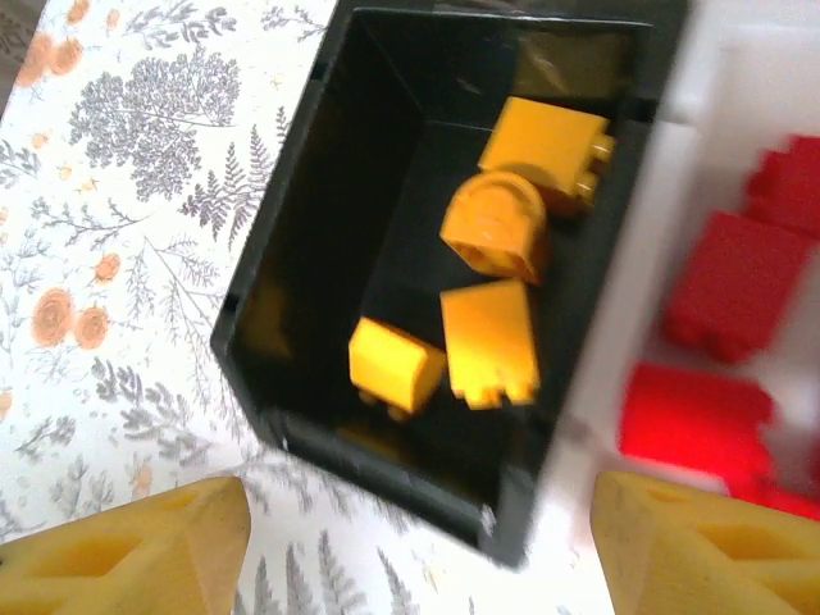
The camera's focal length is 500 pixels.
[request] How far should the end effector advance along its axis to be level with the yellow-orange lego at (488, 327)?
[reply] 0.097 metres
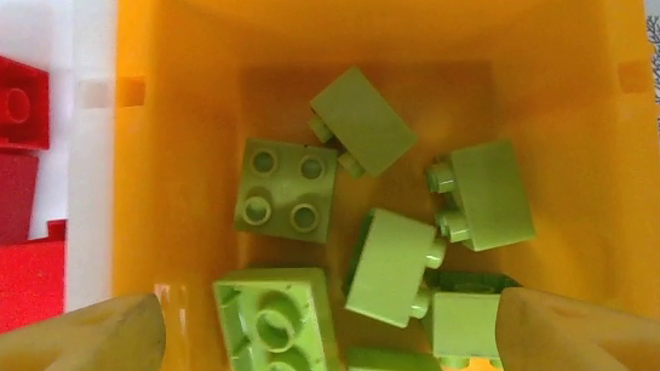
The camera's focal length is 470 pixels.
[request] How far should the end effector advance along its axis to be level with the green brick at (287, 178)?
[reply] 0.067 metres
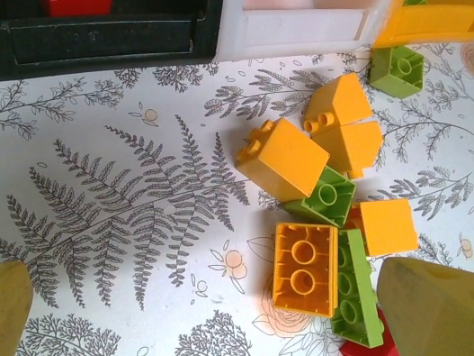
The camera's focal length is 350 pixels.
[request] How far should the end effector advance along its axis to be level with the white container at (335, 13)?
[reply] 0.166 metres
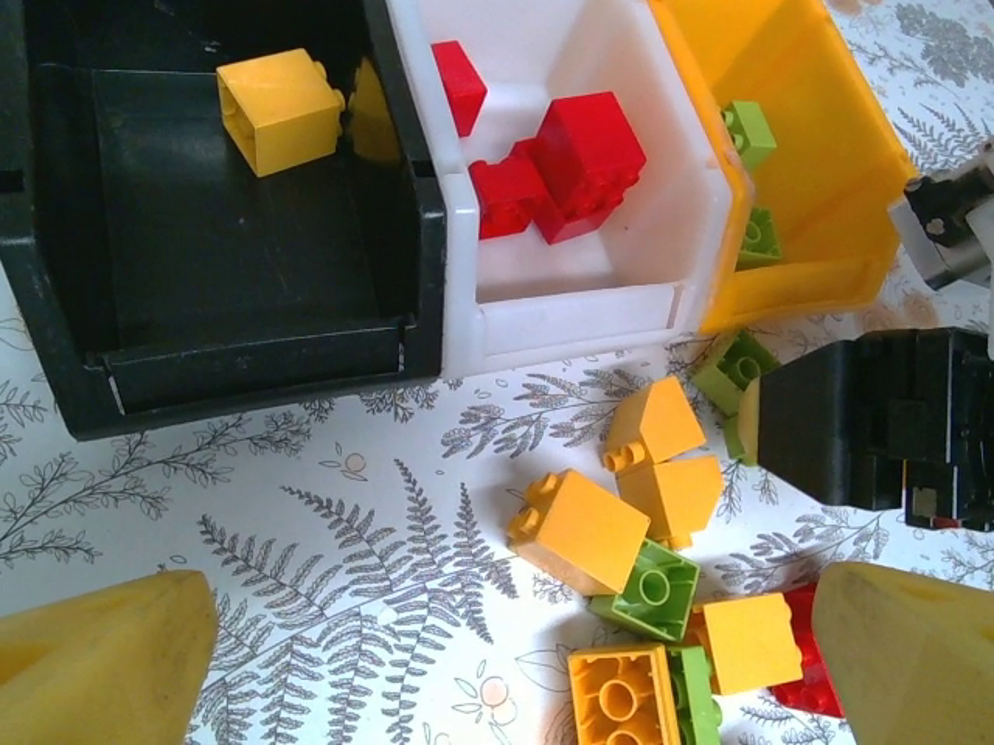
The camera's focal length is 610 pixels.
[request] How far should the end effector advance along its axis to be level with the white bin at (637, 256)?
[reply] 0.212 metres
